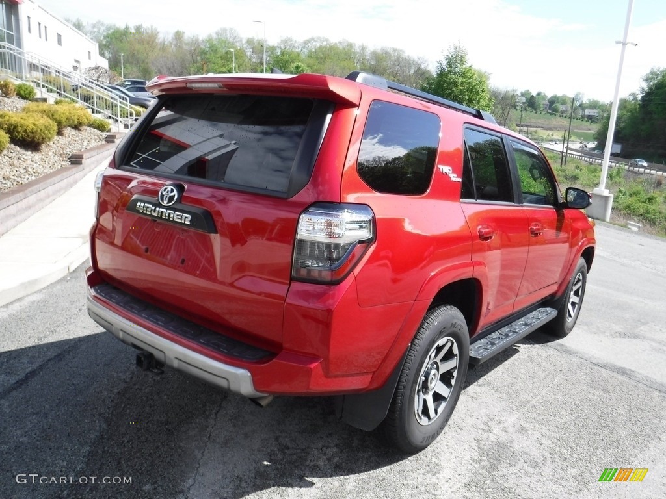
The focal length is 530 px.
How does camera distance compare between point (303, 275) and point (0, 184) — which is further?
point (0, 184)

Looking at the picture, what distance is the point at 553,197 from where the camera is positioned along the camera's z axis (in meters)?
4.62

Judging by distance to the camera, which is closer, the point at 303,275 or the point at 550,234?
the point at 303,275

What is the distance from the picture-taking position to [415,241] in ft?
8.64

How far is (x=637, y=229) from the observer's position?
18.4 meters

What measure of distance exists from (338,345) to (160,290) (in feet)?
3.48

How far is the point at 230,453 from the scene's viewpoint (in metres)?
2.89

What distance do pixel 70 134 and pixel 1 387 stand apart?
12.1 m

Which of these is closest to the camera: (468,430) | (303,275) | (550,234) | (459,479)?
(303,275)

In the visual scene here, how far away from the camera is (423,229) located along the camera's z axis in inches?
107

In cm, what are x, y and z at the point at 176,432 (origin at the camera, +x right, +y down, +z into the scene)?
(-89, 105, 303)

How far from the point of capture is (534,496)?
9.11ft

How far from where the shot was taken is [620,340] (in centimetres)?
550

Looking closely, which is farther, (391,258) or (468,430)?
(468,430)

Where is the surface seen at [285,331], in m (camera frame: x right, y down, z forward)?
(-0.21, 0.36, 2.34)

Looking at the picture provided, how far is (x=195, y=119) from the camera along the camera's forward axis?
2904 mm

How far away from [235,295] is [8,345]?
8.53 feet

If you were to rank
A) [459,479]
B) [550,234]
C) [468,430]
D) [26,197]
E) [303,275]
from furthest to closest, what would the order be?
[26,197] → [550,234] → [468,430] → [459,479] → [303,275]

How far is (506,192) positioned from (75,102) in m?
17.3

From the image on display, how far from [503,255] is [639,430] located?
5.00 ft

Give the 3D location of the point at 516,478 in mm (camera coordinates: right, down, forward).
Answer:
(1011, 1262, 2916)

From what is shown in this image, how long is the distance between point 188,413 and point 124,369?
79 cm

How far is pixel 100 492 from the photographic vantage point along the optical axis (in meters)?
2.49
